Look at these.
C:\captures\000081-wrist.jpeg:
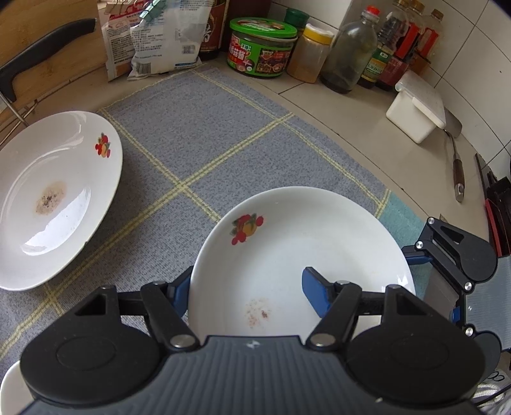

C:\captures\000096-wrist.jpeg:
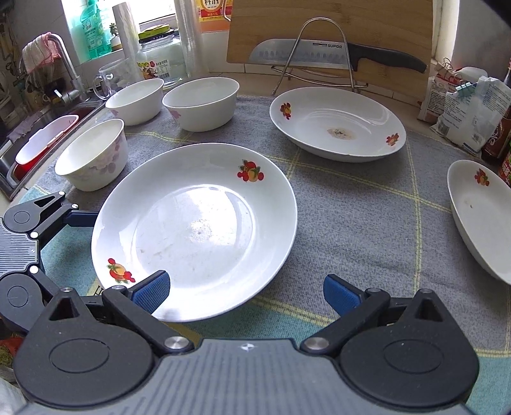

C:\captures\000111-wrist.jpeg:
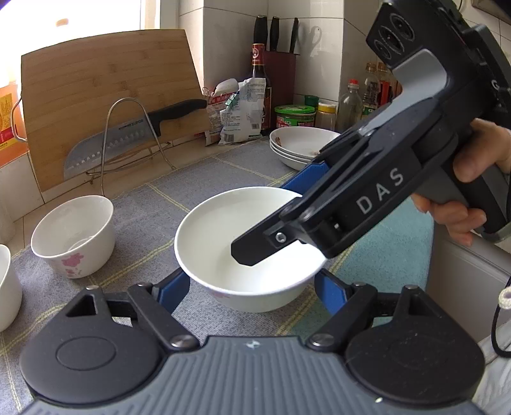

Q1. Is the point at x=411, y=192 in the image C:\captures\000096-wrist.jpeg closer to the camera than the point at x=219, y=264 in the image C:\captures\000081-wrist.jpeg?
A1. No.

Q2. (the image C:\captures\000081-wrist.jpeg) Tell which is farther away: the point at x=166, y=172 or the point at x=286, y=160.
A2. The point at x=286, y=160.

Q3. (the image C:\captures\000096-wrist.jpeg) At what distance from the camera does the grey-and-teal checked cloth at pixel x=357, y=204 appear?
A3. Approx. 21.8 centimeters.

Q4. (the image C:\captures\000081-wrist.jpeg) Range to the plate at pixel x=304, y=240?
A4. Approx. 17.8 centimeters.

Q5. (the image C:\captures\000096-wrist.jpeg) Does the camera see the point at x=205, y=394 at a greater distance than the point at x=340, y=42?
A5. No.

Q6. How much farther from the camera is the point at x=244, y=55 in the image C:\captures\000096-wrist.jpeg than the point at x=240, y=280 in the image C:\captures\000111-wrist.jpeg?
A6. 17.8 centimeters.

